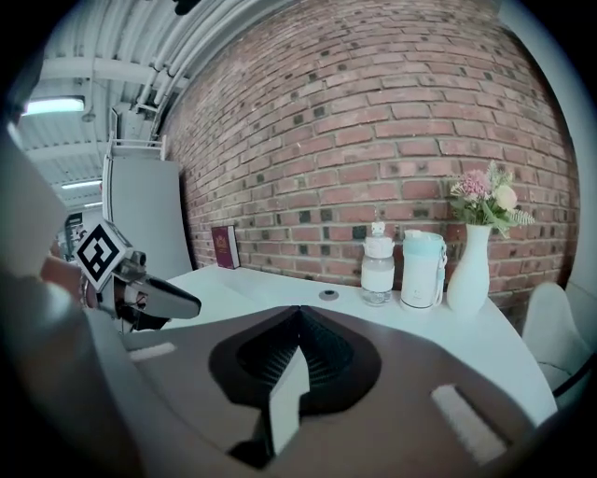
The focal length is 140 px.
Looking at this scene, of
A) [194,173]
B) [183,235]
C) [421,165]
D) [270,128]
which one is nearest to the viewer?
[421,165]

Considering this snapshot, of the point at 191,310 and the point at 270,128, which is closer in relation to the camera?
the point at 191,310

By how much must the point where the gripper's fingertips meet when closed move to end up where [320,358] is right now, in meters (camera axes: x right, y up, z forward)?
(0.020, -0.027, -0.031)

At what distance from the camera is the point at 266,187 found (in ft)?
1.719

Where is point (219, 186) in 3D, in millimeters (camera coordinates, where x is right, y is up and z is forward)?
(-432, 269, 668)

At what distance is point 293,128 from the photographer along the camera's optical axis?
0.425 m

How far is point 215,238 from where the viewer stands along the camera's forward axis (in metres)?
0.680

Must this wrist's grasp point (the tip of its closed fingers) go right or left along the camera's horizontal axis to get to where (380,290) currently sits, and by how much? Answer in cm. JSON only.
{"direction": "right", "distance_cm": 19.0}

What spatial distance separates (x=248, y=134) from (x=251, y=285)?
0.629m

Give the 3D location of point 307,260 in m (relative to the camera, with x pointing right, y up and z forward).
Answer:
(0.024, -0.084, 0.501)

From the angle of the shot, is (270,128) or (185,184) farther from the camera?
(185,184)

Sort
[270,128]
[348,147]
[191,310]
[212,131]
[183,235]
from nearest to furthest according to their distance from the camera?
[191,310] < [348,147] < [270,128] < [212,131] < [183,235]

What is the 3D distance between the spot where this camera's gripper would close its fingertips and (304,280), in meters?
0.408

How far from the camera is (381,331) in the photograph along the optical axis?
2.50 inches

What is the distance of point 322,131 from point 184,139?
4.057ft

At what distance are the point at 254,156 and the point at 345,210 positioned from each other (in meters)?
0.432

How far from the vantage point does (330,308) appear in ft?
1.078

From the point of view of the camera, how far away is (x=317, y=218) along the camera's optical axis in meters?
0.453

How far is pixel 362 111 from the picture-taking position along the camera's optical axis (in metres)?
0.313

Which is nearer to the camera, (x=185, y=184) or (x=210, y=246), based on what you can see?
(x=210, y=246)

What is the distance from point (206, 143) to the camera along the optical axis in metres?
0.678

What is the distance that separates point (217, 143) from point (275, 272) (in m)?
0.752

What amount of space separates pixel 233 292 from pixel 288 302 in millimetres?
210

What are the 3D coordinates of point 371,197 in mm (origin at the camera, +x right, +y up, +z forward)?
(199, 110, 362)

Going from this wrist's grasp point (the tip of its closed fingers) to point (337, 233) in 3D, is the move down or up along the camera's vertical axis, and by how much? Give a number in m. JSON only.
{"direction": "up", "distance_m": 0.062}

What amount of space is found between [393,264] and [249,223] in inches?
22.00

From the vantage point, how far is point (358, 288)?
0.401 m
